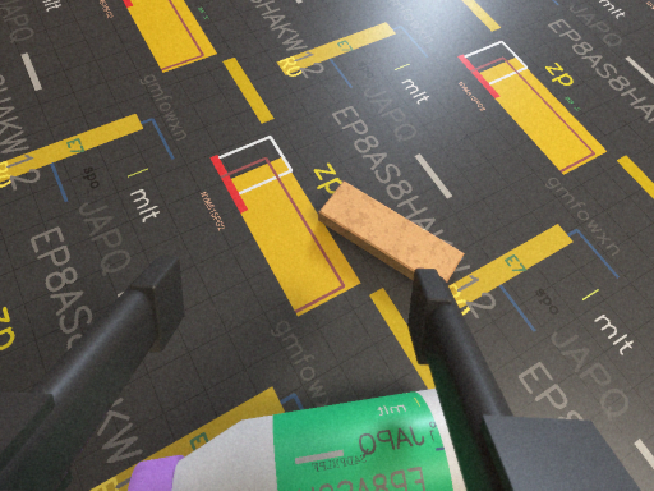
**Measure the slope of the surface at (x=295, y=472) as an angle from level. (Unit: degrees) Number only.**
11

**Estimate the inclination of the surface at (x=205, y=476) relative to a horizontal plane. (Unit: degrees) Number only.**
34

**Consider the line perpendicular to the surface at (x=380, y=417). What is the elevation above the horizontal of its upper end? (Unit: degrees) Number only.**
47

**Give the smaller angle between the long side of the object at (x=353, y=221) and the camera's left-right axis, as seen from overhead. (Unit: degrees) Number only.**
34

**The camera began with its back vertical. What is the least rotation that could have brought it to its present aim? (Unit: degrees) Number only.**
65

